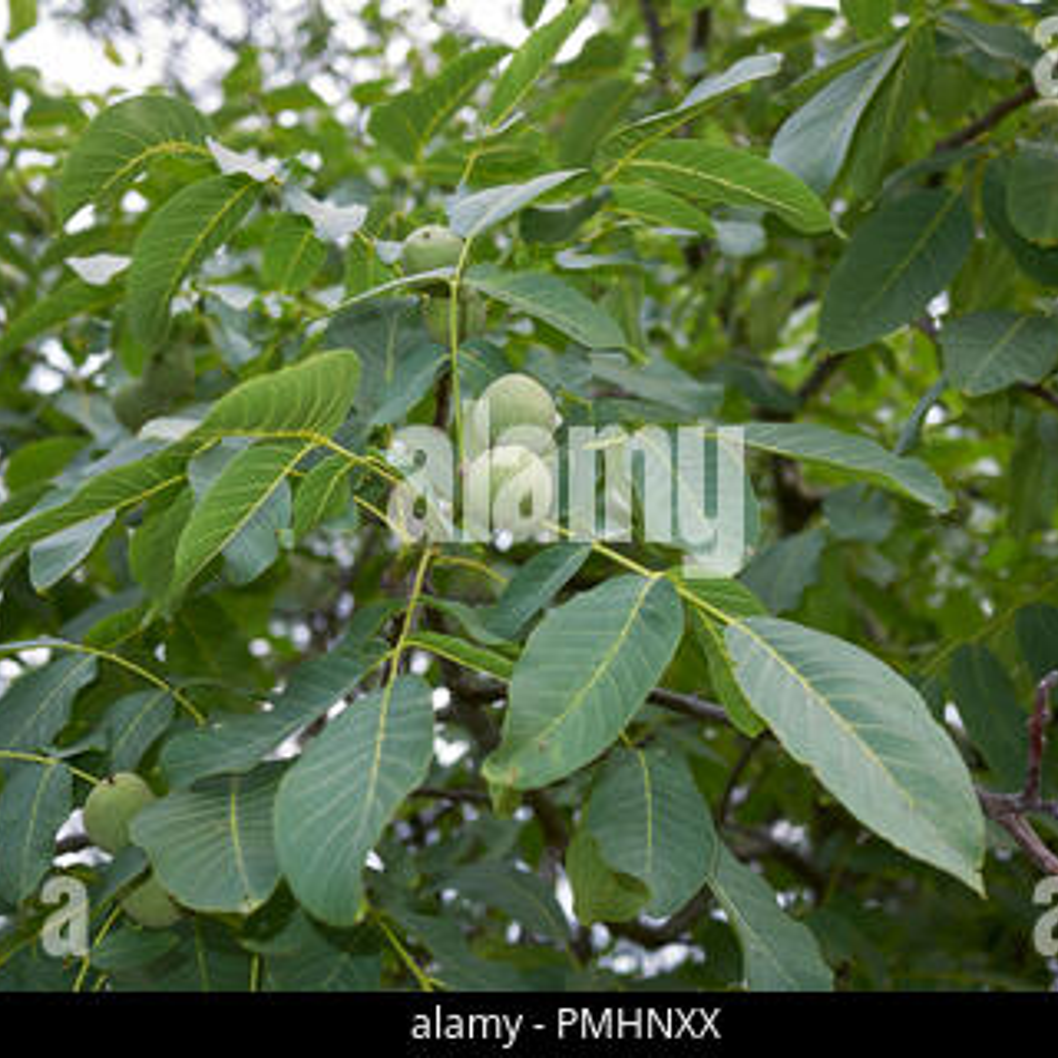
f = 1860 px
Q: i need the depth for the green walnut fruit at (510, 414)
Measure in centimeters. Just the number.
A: 87.7
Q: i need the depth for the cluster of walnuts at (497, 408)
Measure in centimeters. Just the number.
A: 87.8
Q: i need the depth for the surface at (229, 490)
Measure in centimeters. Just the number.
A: 80.5
